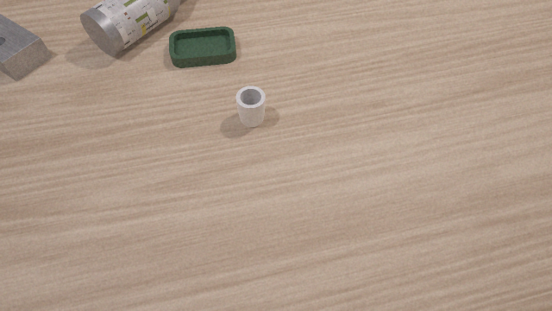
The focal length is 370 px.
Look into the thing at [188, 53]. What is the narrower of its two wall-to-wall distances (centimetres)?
4 cm.
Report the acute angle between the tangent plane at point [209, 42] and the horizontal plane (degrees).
0 deg.
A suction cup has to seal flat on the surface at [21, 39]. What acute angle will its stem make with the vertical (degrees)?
0 deg.
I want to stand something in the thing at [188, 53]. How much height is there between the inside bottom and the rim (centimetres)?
1 cm.
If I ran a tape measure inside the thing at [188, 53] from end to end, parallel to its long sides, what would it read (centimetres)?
8 cm.
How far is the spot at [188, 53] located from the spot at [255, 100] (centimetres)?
13 cm.
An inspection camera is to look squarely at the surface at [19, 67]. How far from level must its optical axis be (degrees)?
0 deg.
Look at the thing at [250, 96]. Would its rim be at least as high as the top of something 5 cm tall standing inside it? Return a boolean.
False
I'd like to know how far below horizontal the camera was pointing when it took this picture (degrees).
57 deg.
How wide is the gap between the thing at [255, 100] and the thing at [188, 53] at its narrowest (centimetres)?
8 cm.
